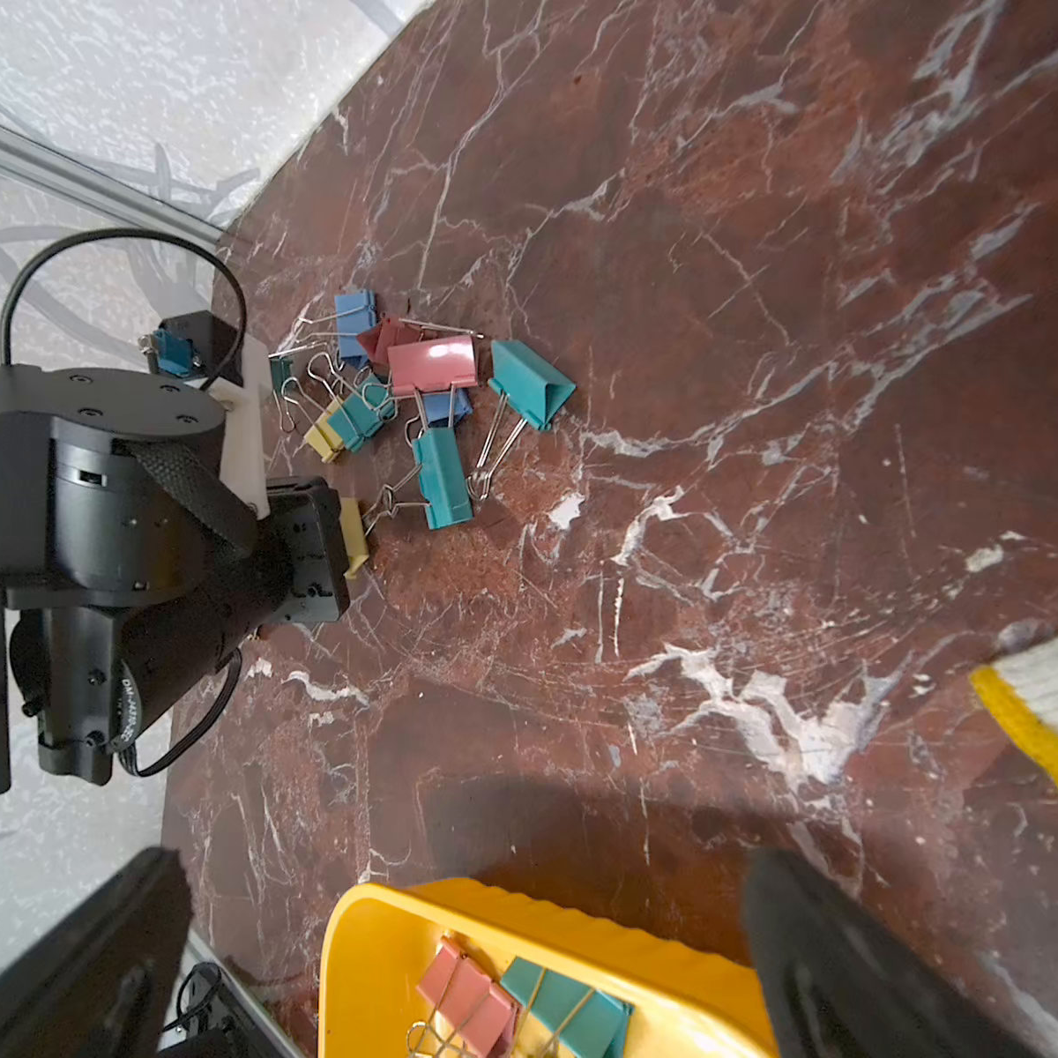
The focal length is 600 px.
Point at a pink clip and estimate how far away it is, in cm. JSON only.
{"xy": [426, 365], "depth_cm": 34.3}
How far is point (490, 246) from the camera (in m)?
0.357
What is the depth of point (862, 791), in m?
0.193
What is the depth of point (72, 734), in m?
0.214
